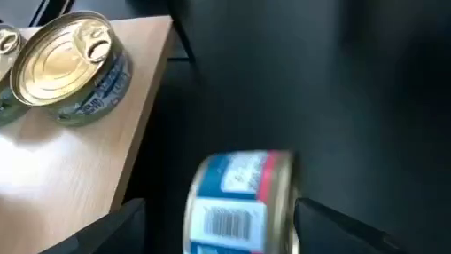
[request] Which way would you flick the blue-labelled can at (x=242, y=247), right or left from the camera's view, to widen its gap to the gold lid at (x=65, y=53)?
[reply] right
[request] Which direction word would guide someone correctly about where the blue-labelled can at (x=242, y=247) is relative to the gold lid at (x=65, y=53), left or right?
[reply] right
